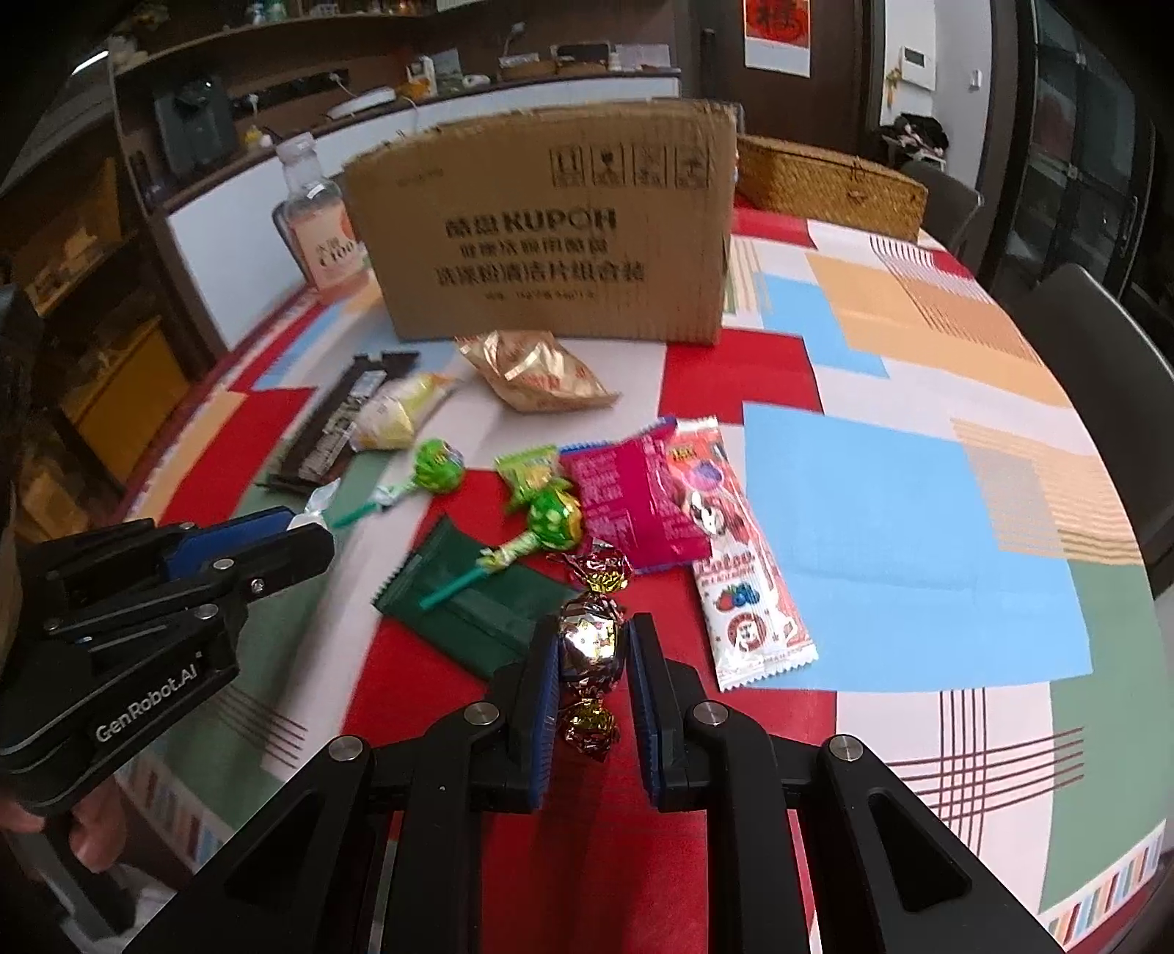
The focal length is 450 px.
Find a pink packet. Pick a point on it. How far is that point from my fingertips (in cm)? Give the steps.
Where the fingertips would meet: pixel (597, 630), depth ≈ 12.9 cm
Pink packet: pixel (621, 481), depth ≈ 17.8 cm
Ahead = object depth - fingertip depth = 17.8 - 12.9 = 4.9 cm
Right of the fingertips ≈ 1.0 cm
Down from the fingertips ≈ -4.6 cm
Distance = √(ahead² + right² + down²) = √(4.9² + 1.0² + (-4.6)²) = 6.8 cm
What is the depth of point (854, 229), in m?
0.449
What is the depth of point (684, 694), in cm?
8.3
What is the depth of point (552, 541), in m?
0.181
